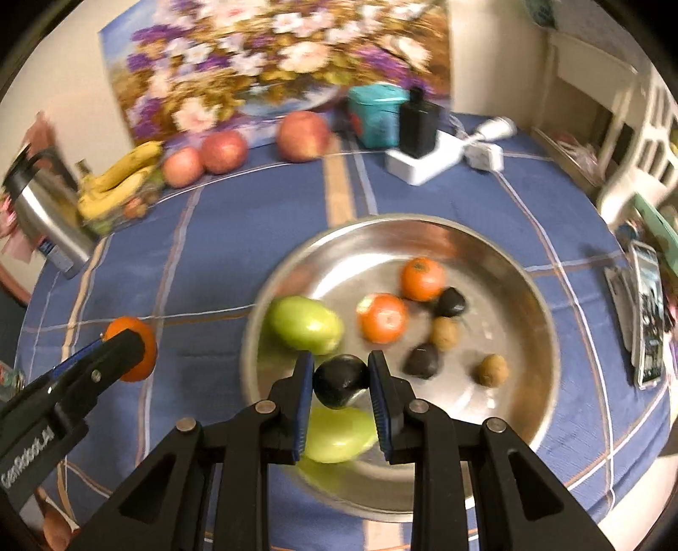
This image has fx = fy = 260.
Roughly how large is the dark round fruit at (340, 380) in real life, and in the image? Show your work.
Physical span ~ 2.2 cm
Edge pixels: (323, 362), (357, 398)
Span in pixels = sqrt((357 - 323)**2 + (398 - 362)**2) = 50 px
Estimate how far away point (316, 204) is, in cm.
27.2
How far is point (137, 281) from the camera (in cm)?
25.8
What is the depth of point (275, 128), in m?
0.359
